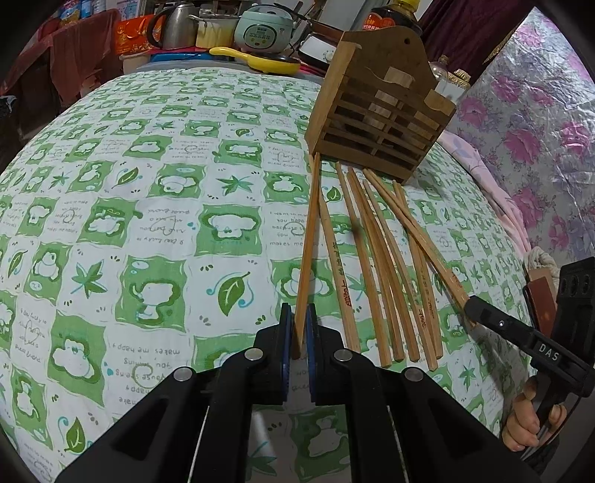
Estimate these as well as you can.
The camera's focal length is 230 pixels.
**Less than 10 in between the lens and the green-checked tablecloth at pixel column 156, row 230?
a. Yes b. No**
a. Yes

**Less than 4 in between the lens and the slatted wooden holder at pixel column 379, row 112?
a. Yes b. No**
b. No

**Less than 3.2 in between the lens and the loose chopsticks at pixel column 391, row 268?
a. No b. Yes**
a. No

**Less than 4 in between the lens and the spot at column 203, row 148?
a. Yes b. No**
b. No

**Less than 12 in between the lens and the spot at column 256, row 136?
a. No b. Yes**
b. Yes

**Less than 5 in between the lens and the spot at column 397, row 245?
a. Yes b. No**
b. No

